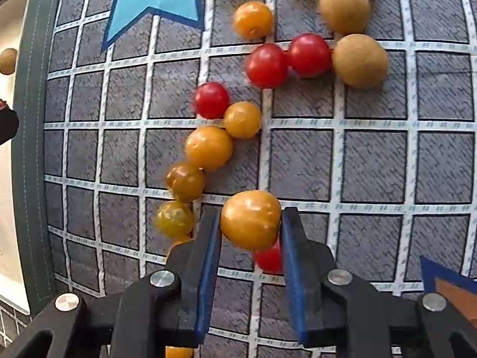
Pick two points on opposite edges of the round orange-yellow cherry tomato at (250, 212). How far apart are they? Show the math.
True size ≈ 2.3 cm
Opposite edges: (244, 250), (255, 189)
Apparent size = √((255 − 244)² + (250 − 189)²) = 62 px
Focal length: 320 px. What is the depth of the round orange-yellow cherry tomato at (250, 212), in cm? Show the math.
Depth = focal length × true size / apparent size = 320 × 2.3 / 62 = 11.9 cm
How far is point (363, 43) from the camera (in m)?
0.139
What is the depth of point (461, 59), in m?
0.141
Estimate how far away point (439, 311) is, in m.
0.059
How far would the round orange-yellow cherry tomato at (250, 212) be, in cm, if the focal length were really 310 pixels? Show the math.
Depth = focal length × true size / apparent size = 310 × 2.3 / 62 = 11.5 cm
